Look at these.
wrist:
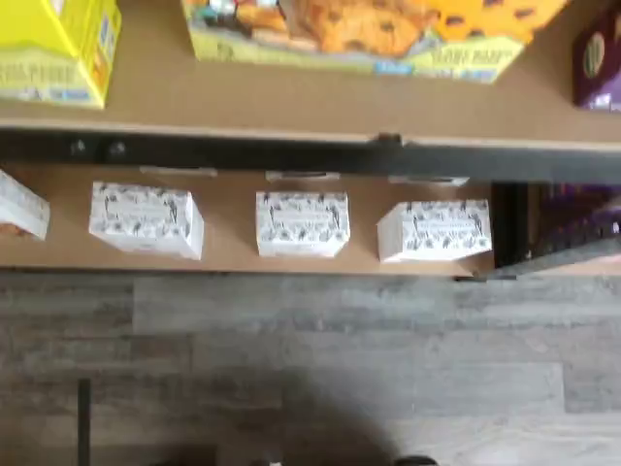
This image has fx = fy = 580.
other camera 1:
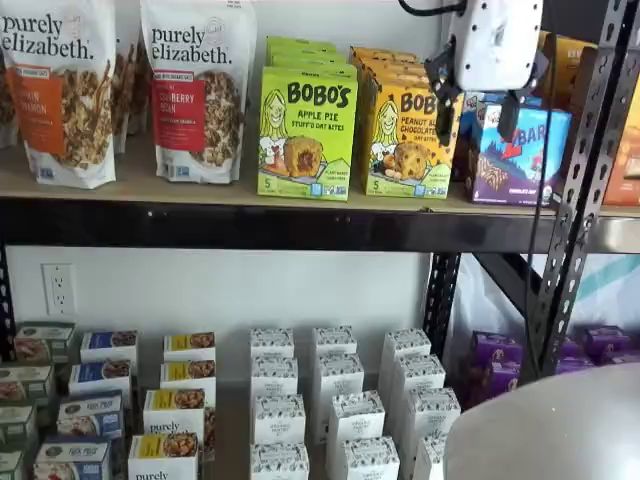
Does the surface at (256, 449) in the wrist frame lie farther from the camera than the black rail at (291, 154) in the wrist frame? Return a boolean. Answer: True
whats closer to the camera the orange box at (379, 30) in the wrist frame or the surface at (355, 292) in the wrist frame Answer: The orange box at (379, 30) in the wrist frame
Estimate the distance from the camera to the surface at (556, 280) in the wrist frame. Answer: About 41.2 inches
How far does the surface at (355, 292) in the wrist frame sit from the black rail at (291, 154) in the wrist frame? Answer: About 27.9 inches
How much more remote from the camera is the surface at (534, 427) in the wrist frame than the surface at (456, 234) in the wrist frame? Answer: About 8.5 inches
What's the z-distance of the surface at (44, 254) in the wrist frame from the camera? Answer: About 35.6 inches
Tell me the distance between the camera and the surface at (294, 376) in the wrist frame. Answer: About 38.6 inches
